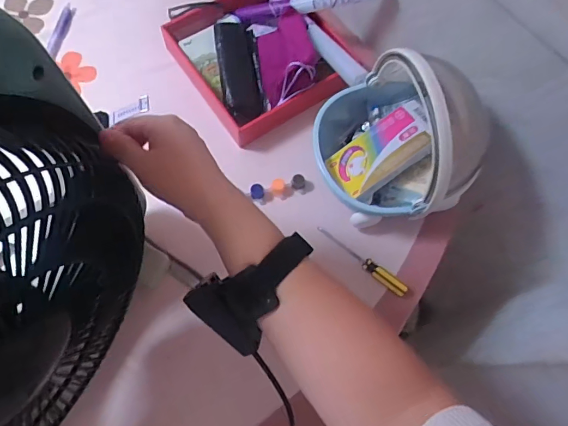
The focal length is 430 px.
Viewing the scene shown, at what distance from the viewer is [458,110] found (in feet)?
1.518

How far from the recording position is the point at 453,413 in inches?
10.48

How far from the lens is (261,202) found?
23.16 inches

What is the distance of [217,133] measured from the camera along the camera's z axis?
24.75 inches

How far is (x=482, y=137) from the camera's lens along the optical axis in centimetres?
47.8

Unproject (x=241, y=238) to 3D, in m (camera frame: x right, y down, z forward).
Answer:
(-0.031, 0.019, 0.311)

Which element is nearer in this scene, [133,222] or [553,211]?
[133,222]

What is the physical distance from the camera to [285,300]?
30.8 cm

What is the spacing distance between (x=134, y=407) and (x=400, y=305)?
34.6cm

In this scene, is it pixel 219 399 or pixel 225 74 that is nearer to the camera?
pixel 219 399

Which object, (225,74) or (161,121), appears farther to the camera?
(225,74)

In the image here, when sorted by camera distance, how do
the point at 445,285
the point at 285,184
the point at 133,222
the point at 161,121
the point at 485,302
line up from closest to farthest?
the point at 161,121
the point at 133,222
the point at 285,184
the point at 485,302
the point at 445,285

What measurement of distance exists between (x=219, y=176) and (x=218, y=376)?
311mm

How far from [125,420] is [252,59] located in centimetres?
50.8

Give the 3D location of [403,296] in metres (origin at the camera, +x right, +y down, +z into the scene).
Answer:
(0.150, 0.104, 0.539)

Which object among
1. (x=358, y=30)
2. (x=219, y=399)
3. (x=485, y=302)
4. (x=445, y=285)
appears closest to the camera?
(x=219, y=399)

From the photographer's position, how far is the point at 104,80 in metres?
0.649

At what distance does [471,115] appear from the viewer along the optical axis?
45.8cm

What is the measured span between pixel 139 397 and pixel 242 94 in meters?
0.420

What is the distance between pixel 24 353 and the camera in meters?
0.311

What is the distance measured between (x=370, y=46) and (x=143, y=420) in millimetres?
622

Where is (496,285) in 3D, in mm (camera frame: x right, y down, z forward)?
(480, 164, 973)

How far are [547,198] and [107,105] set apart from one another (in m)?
0.654
